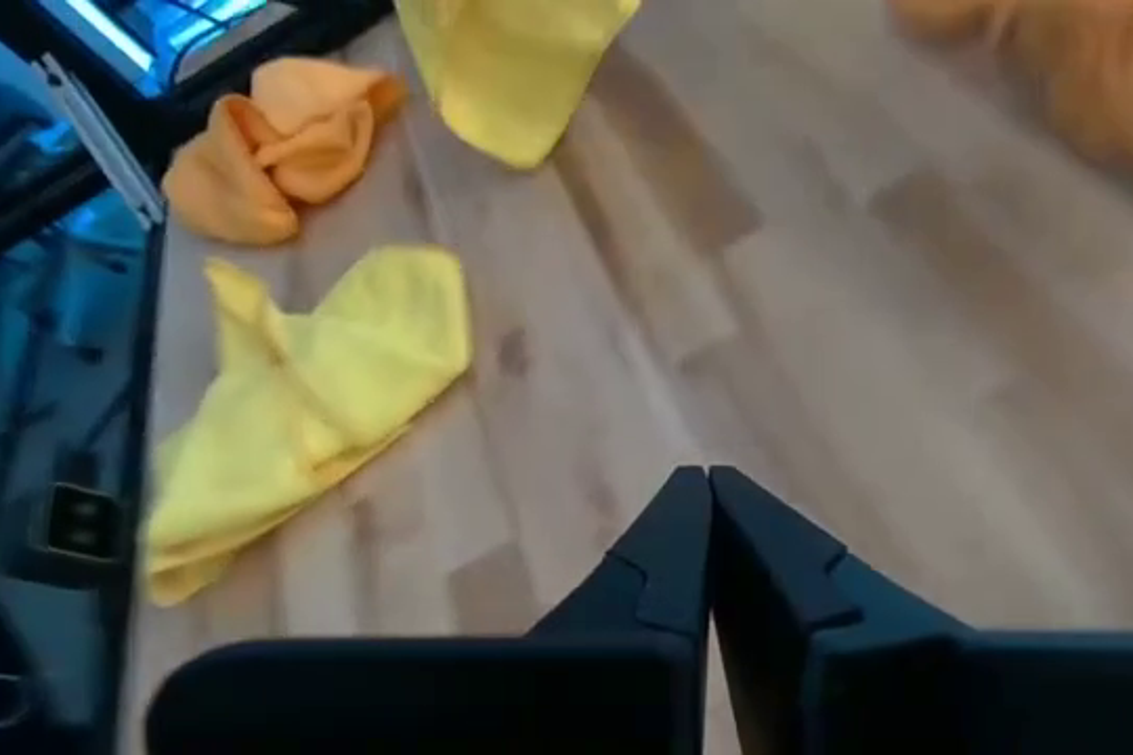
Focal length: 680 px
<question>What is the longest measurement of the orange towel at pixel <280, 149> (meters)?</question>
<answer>0.187 m</answer>
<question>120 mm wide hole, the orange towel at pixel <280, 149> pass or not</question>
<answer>yes</answer>
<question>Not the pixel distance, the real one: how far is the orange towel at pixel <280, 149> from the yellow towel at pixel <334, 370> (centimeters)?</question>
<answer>21.1 cm</answer>
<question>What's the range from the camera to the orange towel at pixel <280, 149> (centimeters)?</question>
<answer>48.4 cm</answer>
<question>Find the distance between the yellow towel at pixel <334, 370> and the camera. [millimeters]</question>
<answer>379 mm</answer>
